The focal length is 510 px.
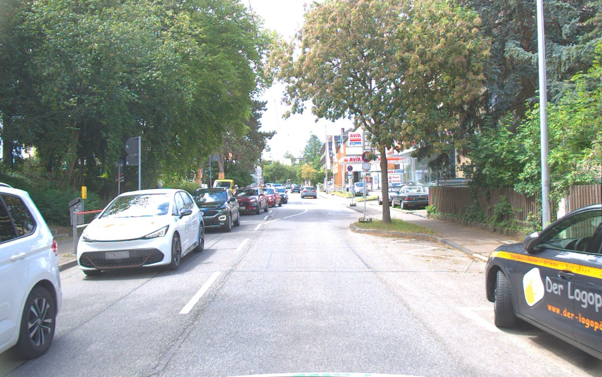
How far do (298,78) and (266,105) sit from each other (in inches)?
1180

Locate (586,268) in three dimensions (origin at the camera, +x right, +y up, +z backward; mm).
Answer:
(2325, -655, -4193)

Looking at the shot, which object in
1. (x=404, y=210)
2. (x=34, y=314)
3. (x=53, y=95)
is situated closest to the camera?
(x=34, y=314)

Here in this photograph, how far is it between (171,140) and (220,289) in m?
22.8

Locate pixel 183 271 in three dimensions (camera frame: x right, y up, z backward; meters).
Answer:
(-2.25, -1.51, -9.33)

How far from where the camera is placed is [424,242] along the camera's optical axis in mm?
14168

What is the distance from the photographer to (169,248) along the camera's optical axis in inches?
369

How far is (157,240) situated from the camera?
9286mm

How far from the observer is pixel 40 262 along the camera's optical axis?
4826 millimetres

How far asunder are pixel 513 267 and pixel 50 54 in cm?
1780

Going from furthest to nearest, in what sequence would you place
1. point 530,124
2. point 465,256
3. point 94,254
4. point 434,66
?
point 434,66 → point 530,124 → point 465,256 → point 94,254

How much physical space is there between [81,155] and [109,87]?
4037 millimetres

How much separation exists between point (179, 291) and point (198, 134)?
92.3 ft

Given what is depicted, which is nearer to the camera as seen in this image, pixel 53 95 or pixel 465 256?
pixel 465 256

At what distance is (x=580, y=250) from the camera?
441cm

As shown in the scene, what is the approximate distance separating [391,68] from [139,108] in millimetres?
14034

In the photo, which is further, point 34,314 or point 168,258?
point 168,258

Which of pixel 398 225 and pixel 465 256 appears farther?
pixel 398 225

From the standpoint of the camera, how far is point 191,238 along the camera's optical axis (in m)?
11.1

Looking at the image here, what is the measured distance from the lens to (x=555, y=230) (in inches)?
192

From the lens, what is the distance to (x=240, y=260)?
10358mm

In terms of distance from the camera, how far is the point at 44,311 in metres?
4.84

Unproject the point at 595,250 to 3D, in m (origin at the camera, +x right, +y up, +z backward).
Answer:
(2.40, -0.51, -4.20)
